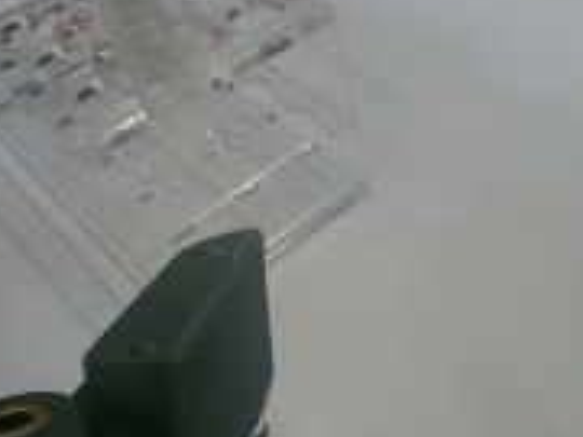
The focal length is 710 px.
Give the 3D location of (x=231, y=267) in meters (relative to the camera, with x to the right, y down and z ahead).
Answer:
(-0.007, 0.006, 0.094)

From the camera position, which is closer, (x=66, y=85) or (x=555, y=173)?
(x=66, y=85)

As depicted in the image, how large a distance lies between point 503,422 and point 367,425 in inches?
1.46

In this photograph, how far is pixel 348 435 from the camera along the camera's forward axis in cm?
18.8

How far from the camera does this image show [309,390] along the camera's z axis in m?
0.201

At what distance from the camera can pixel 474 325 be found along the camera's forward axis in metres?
0.202

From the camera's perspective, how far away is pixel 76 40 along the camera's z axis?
0.218 metres

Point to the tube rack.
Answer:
(140, 131)

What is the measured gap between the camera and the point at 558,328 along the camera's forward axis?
0.195m

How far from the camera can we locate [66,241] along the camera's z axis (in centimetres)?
26.4

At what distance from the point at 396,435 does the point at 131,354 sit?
0.126 m

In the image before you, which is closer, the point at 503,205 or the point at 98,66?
the point at 98,66

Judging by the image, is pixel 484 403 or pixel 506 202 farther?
pixel 506 202

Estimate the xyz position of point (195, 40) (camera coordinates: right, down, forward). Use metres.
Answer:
(-0.024, -0.047, 0.201)

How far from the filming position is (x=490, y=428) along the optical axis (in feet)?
0.588

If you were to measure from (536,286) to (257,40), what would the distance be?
107mm

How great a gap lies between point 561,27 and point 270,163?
0.152m

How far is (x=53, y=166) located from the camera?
0.963 feet
